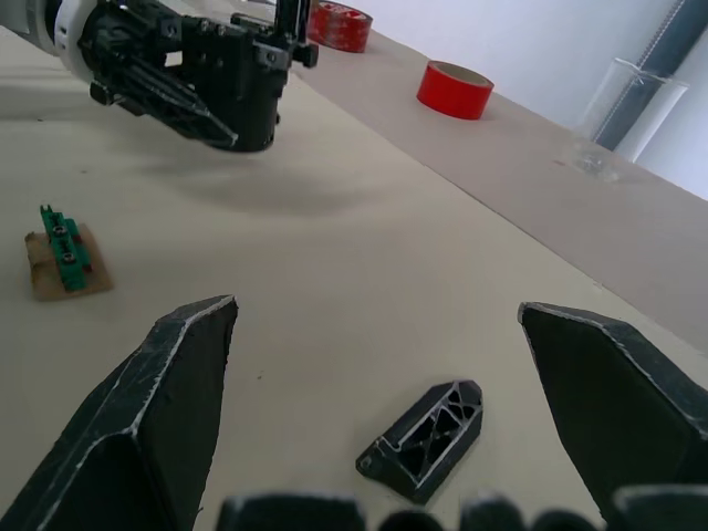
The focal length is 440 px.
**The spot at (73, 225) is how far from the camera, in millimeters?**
213

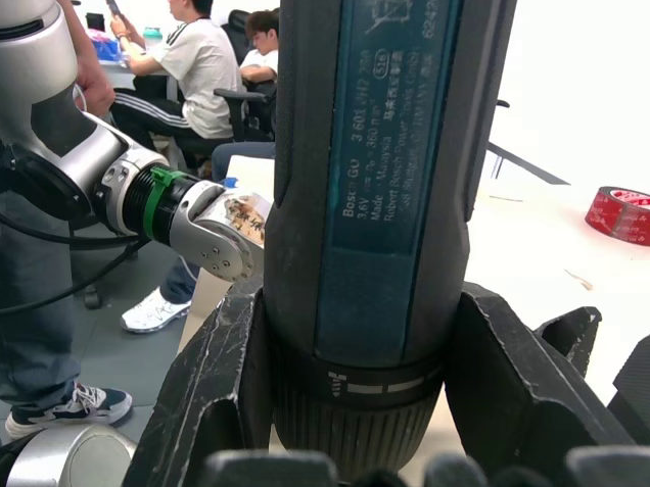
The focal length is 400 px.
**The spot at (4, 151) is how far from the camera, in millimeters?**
260

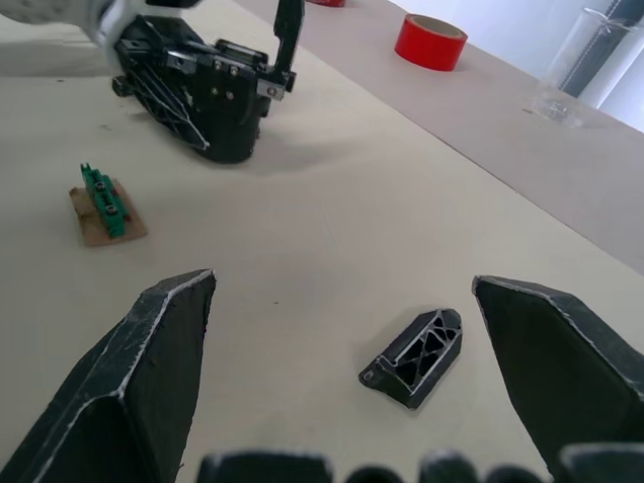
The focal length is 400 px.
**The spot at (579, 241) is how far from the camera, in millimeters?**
315

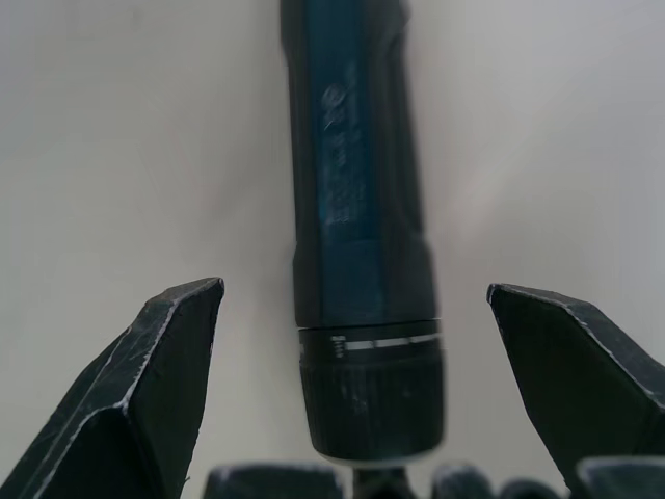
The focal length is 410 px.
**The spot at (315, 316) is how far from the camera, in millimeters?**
99

